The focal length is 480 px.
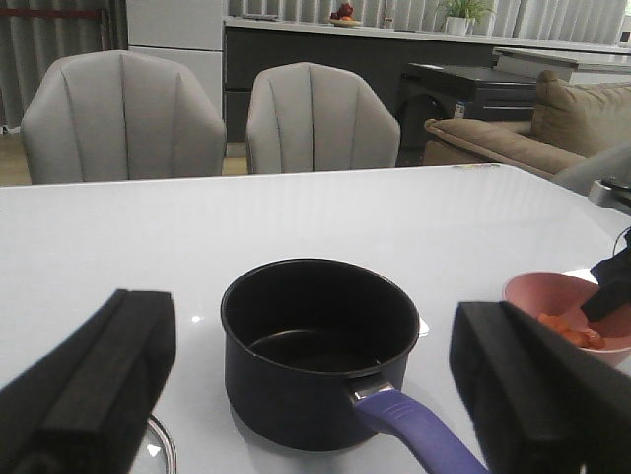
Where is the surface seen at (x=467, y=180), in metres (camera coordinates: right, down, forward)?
(0.327, -0.075, 1.047)

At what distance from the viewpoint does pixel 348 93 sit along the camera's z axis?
4.709ft

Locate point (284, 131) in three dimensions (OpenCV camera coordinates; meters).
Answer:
(-0.091, -0.238, 1.386)

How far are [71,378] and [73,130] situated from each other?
1.267 m

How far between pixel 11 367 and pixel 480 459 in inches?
16.30

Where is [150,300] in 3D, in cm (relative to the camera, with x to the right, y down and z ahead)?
(-3.4, 1.8, 10.1)

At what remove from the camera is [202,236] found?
0.703 m

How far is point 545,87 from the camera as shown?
188.1 cm

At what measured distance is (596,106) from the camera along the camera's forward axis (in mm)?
1808

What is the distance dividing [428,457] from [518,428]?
22.9 centimetres

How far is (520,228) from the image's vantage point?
835 mm

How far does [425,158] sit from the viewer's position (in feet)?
6.407

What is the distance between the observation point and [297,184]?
933 mm

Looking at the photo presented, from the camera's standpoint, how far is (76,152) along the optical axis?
47.50 inches

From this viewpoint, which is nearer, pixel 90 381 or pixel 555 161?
pixel 90 381

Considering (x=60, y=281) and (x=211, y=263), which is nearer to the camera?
(x=60, y=281)

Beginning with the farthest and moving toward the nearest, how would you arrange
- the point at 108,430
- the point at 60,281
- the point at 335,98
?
the point at 335,98 > the point at 60,281 > the point at 108,430

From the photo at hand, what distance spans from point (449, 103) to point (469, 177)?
113.7 centimetres

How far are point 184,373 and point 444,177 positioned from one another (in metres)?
0.753

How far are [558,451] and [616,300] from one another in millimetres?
503

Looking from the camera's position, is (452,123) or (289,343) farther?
(452,123)

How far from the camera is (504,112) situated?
208.7 cm

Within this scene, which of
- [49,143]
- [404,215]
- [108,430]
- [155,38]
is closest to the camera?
[108,430]
